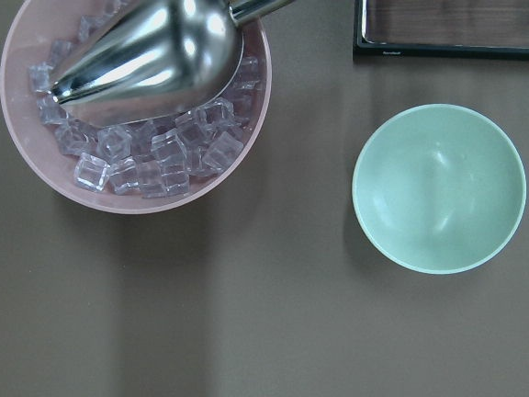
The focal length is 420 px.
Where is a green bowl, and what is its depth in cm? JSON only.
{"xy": [439, 179], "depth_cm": 38.7}
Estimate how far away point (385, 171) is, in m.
0.39
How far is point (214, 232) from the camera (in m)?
0.40
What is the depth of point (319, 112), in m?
0.40
